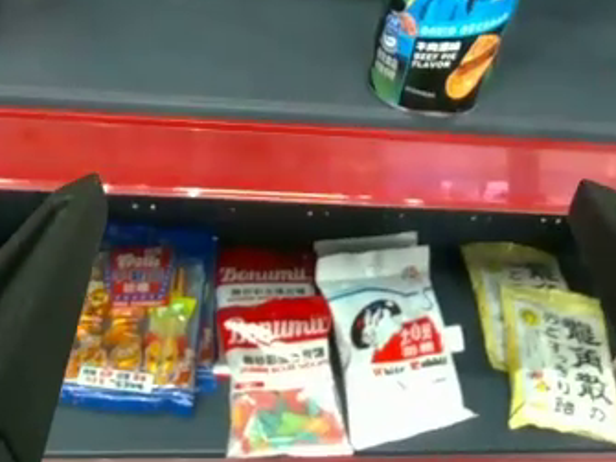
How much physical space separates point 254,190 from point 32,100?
0.376ft

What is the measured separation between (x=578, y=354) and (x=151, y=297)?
487 millimetres

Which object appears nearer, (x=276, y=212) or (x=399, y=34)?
(x=399, y=34)

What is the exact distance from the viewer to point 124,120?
0.291 m

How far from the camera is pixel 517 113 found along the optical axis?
332 millimetres

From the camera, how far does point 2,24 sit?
33.8cm

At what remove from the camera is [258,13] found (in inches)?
15.12

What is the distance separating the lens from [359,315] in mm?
670

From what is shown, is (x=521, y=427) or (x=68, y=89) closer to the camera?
(x=68, y=89)

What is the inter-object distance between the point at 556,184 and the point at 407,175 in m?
0.085

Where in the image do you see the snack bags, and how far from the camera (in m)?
[262,354], 0.634 m

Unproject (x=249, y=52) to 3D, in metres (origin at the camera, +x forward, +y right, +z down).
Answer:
(0.345, -0.033, -0.102)

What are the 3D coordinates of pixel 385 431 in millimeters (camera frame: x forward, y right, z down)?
(624, 78, 203)

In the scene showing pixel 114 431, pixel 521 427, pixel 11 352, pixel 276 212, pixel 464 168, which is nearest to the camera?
pixel 11 352

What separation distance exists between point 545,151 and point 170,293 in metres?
0.459

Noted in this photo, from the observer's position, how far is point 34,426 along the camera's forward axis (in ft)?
0.291

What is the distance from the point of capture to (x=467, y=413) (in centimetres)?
65.0

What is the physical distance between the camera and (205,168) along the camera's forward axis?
11.80 inches
